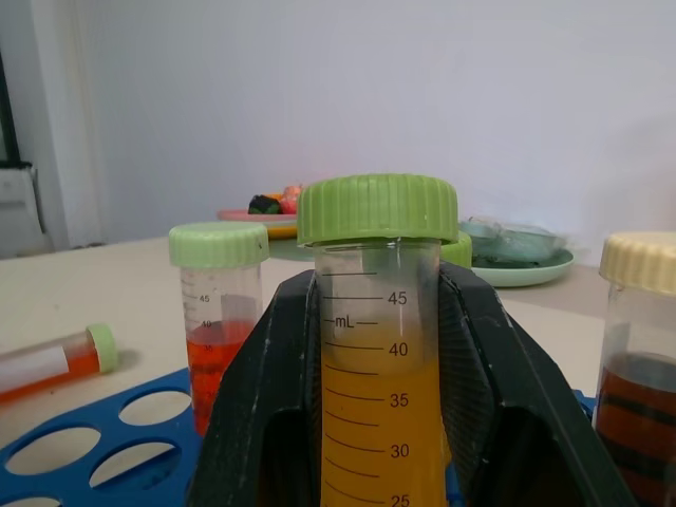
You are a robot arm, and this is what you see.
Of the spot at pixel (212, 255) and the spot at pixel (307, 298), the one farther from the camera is the spot at pixel (212, 255).
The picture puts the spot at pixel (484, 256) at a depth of 47.0 cm.
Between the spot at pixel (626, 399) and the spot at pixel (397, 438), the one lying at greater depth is the spot at pixel (626, 399).
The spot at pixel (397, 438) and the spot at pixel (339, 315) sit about 2.8 cm from each other.
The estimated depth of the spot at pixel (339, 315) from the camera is 8.8 cm.
